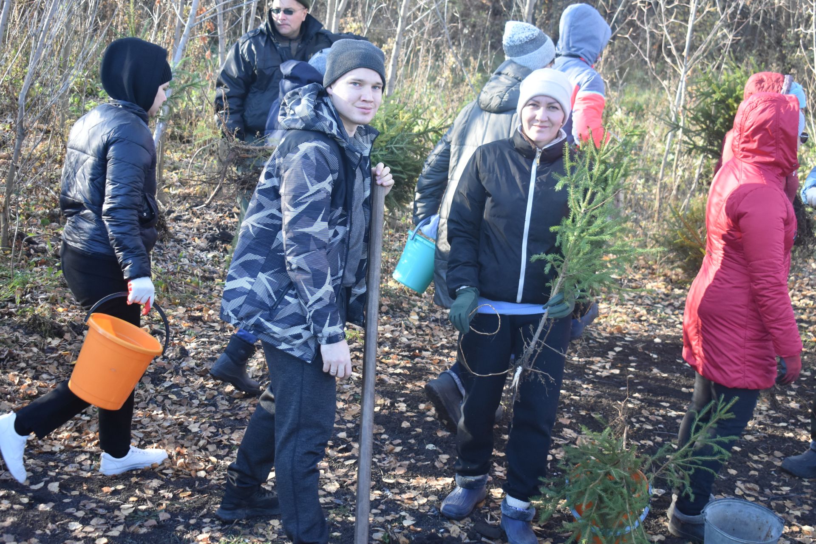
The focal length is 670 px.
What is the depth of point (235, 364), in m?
3.938
